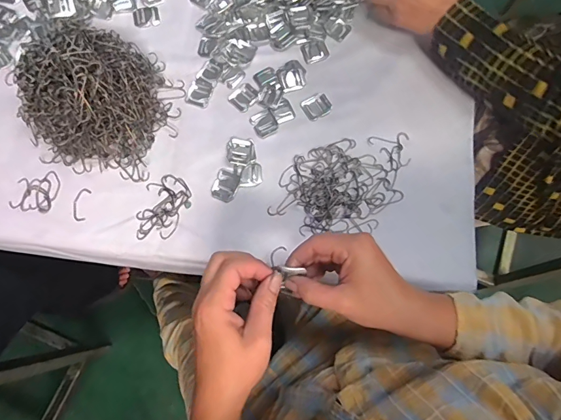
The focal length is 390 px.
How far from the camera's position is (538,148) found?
543 millimetres

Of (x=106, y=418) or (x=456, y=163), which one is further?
(x=106, y=418)

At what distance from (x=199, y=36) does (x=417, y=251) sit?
1.329 ft

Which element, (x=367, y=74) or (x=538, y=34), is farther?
(x=538, y=34)

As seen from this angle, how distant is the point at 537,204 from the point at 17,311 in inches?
31.37

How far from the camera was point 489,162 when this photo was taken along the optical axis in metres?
0.60

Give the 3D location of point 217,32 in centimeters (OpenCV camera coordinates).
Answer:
(-8.7, -24.4, 53.6)

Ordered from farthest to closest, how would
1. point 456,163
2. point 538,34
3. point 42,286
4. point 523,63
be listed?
point 42,286 → point 538,34 → point 456,163 → point 523,63

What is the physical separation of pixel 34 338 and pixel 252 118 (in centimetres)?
89.8

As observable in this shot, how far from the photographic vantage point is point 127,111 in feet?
1.50

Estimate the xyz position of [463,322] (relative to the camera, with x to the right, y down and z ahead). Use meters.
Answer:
(0.154, 0.094, 0.332)

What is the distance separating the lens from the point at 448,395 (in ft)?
0.96

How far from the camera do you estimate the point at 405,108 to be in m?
0.52

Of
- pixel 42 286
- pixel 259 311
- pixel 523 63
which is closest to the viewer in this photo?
pixel 259 311

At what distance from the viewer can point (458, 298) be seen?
0.35 metres

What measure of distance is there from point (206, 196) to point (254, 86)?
16.4 centimetres

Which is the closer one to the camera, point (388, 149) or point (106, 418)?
point (388, 149)

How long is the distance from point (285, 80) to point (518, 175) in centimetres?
37.0

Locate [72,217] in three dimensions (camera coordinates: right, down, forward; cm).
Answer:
(-24.7, 0.8, 46.8)

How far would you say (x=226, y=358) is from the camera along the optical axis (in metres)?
0.31

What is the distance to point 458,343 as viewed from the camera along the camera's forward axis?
0.34 meters

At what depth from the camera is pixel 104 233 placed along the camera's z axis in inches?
18.33

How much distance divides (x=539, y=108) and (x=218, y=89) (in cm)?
38.2
